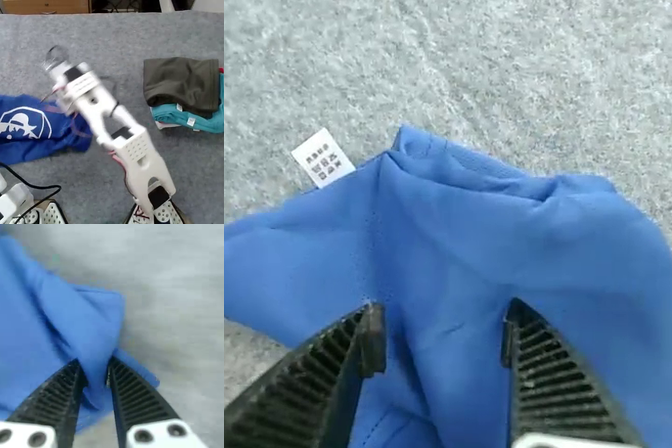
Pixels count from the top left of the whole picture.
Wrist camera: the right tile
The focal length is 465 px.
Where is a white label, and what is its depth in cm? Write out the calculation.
Pixel: (325, 158)
Edge pixels: (307, 172), (339, 148)
Size in pixels = sqrt((339 - 307)^2 + (172 - 148)^2) = 40 px
True size ≈ 1.5 cm
Depth = focal length * true size / size in pixels = 465 * 1.5 / 40 = 17.4 cm
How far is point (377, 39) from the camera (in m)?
0.176
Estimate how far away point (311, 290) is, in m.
0.146
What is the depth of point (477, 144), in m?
0.177
